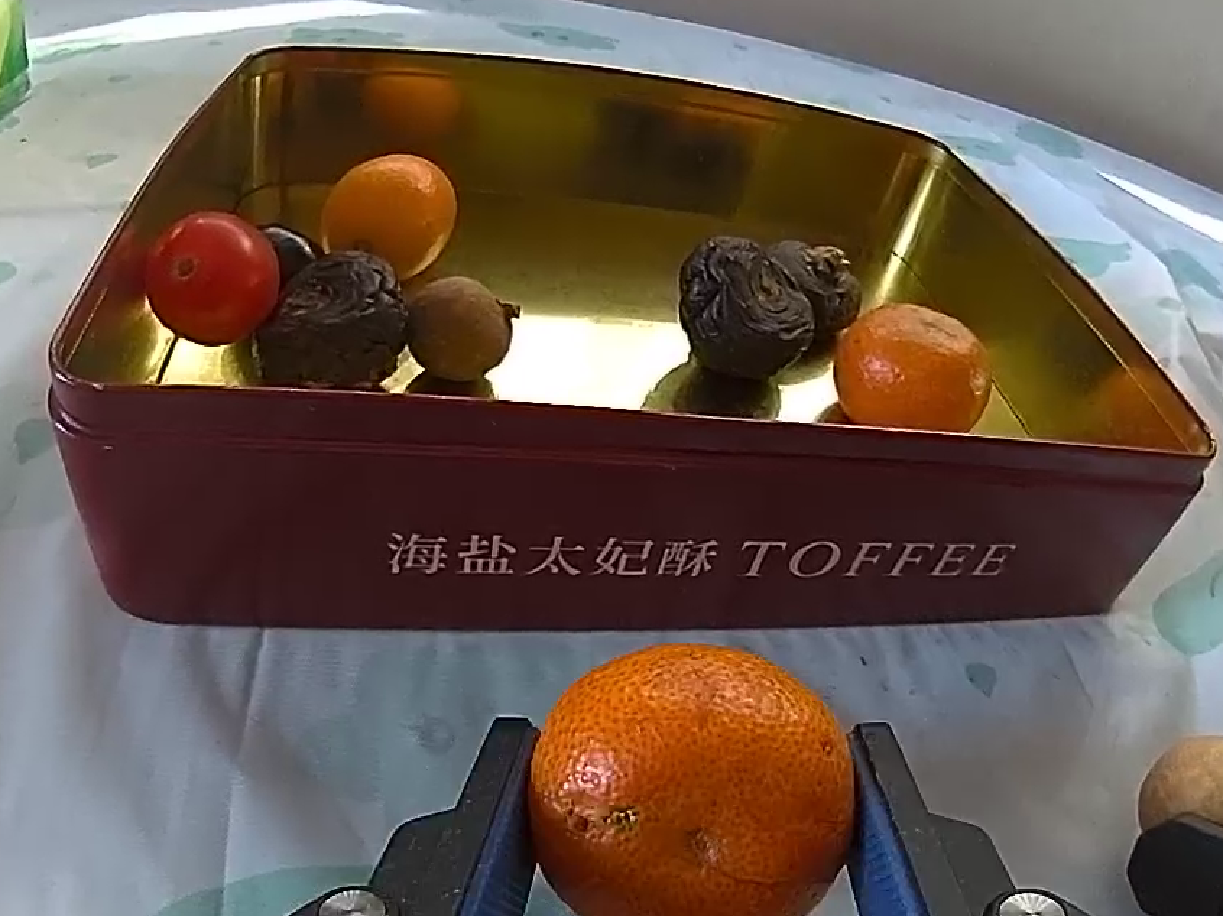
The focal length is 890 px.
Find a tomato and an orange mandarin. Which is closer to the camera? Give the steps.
Tomato: at (211, 275), depth ≈ 16.0 cm
Orange mandarin: at (693, 799), depth ≈ 9.8 cm
Compare the depths: 9.8 < 16.0
Closer to the camera: orange mandarin
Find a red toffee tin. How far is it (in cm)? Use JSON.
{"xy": [628, 532], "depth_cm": 14.6}
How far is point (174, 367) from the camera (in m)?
0.182
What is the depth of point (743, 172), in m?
0.288
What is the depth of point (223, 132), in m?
0.202
